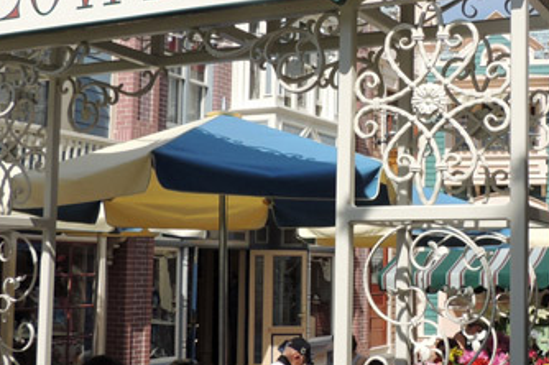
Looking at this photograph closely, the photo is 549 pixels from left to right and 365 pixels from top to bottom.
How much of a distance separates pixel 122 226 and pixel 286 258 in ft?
35.2

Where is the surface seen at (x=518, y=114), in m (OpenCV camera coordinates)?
(0.78, -0.22, 2.82)

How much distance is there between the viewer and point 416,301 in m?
3.61

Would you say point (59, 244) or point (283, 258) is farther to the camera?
point (283, 258)

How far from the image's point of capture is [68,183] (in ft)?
16.9

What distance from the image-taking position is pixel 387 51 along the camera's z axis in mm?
3166

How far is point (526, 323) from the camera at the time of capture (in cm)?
272

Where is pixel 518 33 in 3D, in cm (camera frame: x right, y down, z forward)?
(79, -48, 285)

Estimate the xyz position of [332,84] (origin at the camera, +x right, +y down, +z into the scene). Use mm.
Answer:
(244, -406, 3731)

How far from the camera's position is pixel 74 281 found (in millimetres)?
12422

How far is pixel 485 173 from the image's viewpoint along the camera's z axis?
3.20m

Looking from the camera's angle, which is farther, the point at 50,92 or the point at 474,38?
the point at 50,92

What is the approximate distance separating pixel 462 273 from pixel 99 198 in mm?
2546

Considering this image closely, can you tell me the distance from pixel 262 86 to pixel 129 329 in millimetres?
5594

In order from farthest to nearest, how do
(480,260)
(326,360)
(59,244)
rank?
(326,360) > (59,244) > (480,260)

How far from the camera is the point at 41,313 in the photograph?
180 inches

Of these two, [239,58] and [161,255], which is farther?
[161,255]

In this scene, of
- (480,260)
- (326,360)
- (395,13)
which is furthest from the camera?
(326,360)

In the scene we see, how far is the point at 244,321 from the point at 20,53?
41.2ft

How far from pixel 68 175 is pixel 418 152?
2.77 m

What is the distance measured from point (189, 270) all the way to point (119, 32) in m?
11.9

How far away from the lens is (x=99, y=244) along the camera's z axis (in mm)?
12077

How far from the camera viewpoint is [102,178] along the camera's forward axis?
501cm
